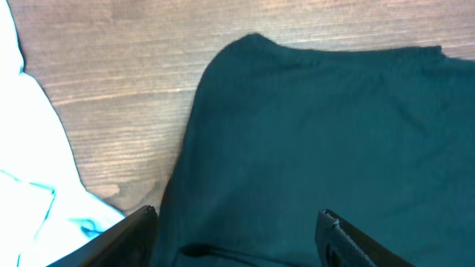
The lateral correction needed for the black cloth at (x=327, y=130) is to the right.
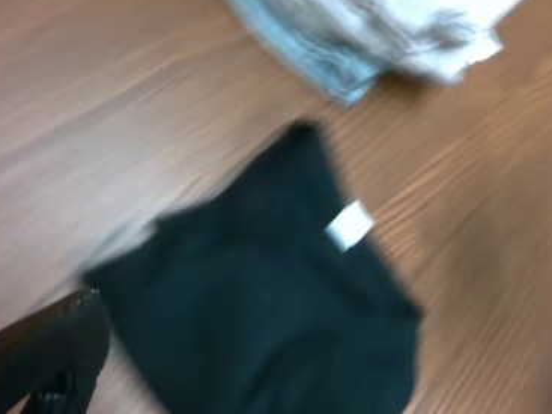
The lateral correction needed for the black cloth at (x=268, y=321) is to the left.
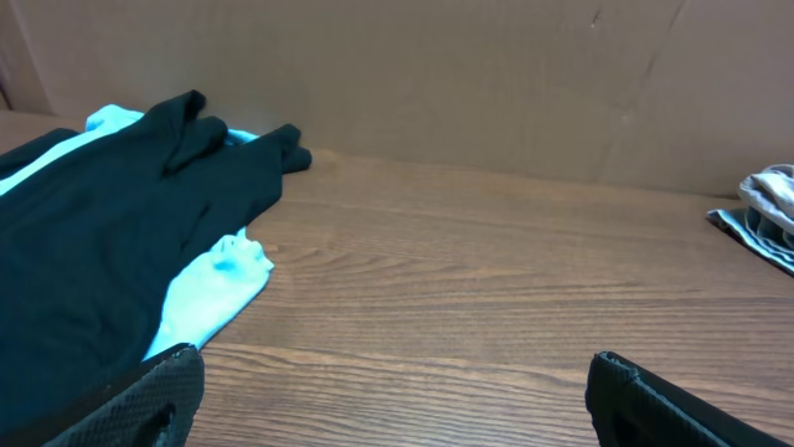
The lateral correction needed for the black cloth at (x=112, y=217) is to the left.
